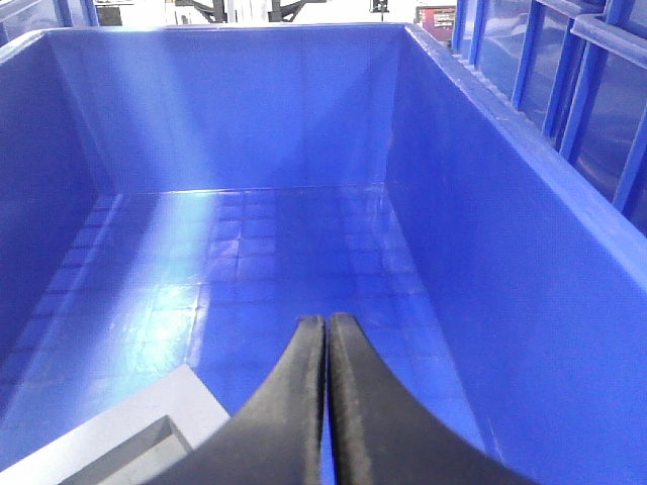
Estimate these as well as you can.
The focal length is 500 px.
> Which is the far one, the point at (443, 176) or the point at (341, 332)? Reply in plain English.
Comparing how far the point at (443, 176) and the point at (341, 332) are from the camera, the farther is the point at (443, 176).
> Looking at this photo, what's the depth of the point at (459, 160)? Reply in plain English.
The distance between the lens and the point at (459, 160) is 32.1 cm.
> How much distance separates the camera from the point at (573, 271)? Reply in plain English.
The image puts the point at (573, 271) at a depth of 19.9 cm.
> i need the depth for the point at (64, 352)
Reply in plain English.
The camera is separated from the point at (64, 352) by 35.7 cm.
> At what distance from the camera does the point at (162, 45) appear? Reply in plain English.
The point at (162, 45) has a depth from the camera of 45.7 cm.
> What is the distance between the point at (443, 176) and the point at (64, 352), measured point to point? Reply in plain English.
The real-world distance between the point at (443, 176) and the point at (64, 352) is approximately 29.6 cm.
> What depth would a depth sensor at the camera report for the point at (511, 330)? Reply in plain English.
The point at (511, 330) sits 25.6 cm from the camera.
